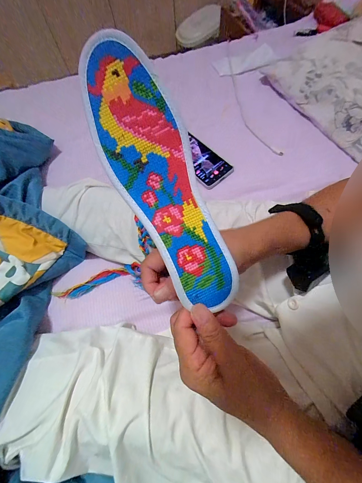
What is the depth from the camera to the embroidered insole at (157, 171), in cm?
19.5
